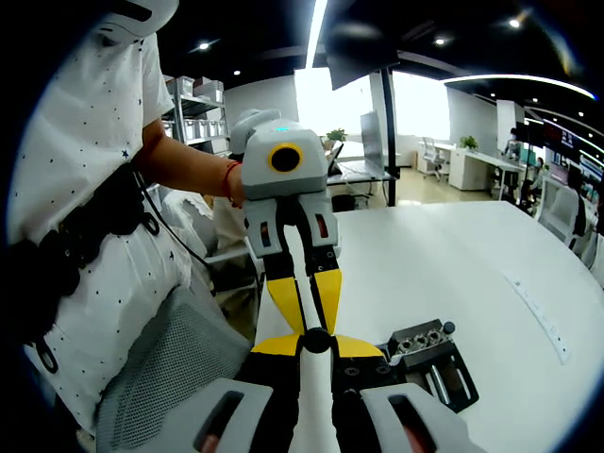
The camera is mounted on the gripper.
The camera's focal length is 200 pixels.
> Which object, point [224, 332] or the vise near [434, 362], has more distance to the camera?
point [224, 332]
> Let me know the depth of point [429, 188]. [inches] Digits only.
116.1
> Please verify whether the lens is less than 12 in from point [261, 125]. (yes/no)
yes
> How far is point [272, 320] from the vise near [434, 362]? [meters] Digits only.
0.277
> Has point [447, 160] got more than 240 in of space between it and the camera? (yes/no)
no
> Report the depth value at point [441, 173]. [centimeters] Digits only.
332.2
